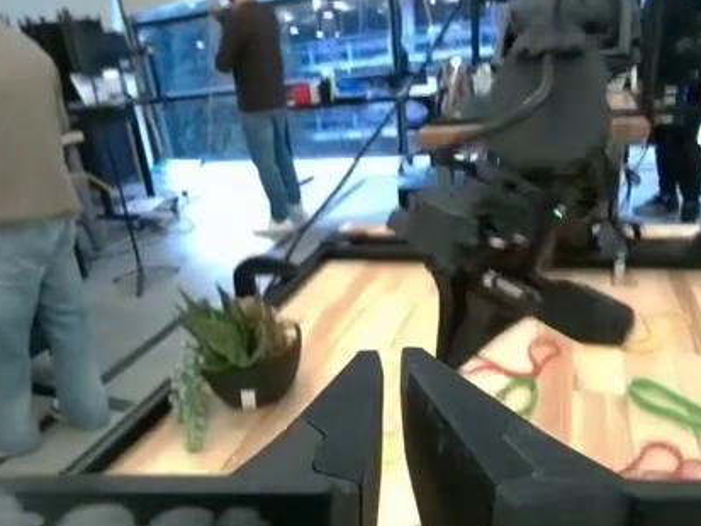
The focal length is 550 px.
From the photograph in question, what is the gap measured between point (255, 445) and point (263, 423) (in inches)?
1.14

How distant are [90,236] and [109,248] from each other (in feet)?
0.57

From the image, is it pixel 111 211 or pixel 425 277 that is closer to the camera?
pixel 425 277

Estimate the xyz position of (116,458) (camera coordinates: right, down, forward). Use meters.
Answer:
(-0.201, 0.168, 0.462)

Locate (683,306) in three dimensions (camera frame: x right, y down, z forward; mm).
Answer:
(371, 49, 613)

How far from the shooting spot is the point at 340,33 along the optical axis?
480.4cm

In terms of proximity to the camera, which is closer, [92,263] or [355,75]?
[92,263]

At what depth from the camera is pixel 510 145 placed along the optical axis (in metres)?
0.29

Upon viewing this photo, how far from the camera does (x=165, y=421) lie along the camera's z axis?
0.51 metres

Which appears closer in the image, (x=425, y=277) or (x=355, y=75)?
(x=425, y=277)

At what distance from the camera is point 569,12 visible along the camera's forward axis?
335 millimetres

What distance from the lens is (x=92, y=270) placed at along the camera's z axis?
3839mm

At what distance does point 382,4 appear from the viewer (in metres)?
4.65

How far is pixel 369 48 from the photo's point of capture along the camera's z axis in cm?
481.5

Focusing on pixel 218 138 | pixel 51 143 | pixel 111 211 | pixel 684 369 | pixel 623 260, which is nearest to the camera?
pixel 684 369

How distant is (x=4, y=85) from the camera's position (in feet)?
5.09

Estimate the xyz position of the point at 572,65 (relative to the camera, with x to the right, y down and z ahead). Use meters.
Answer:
(0.109, -0.097, 0.273)

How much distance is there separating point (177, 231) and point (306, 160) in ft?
5.12

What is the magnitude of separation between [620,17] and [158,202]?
510.5cm

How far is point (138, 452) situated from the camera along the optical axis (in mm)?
469

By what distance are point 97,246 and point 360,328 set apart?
4.16 m

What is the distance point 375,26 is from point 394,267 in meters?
4.42

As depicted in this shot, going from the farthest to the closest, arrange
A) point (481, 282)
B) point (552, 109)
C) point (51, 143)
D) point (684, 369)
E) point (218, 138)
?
point (218, 138), point (51, 143), point (684, 369), point (481, 282), point (552, 109)
